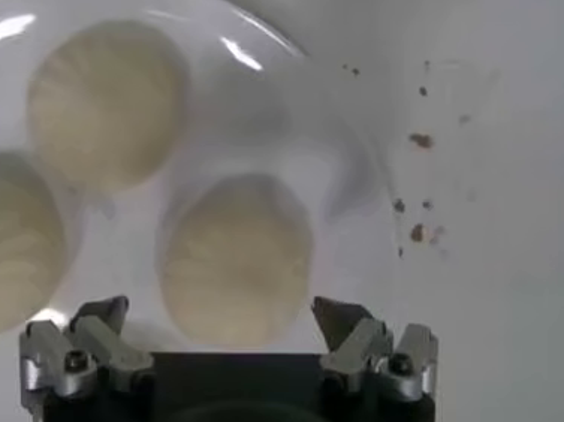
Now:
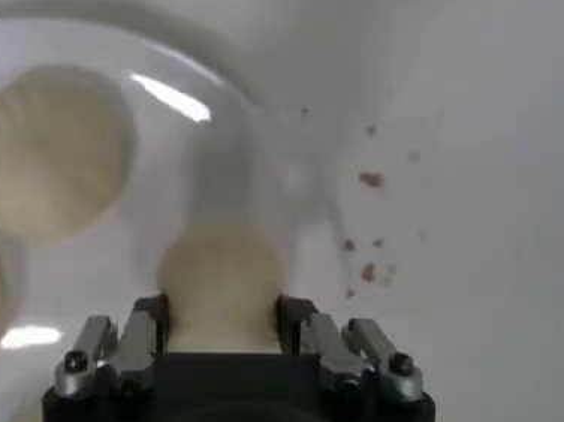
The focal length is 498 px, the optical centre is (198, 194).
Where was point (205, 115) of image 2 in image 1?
[258, 66]
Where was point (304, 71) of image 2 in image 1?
[357, 30]
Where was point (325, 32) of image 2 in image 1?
out of view
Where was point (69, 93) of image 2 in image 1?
[129, 47]
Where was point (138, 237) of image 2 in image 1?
[191, 192]
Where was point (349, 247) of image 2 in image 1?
[399, 208]
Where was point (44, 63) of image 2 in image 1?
[103, 18]
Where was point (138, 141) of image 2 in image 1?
[193, 97]
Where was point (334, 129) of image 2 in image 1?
[385, 89]
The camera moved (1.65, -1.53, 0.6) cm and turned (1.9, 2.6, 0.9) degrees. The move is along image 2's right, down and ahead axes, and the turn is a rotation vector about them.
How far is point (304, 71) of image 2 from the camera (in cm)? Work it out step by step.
In image 1: (357, 30)
Lens distortion: small
Without the rotation = (357, 30) rotated by (-1.9, -2.6, -0.9) degrees = (329, 48)
Disparity in x = 329 - 304 = 25 px
Pixels from centre = 329 - 198 = 131 px
Depth = (focal length * move right - pixels from centre * move ahead) / disparity = (498 * 1.65 - 131 * 0.6) / 25 = (821.7 - 78.6) / 25 = 743.1 / 25 = 29.7 cm
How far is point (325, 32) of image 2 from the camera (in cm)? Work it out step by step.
In image 1: out of view, so can't triangulate
Depth ≈ 30.1 cm
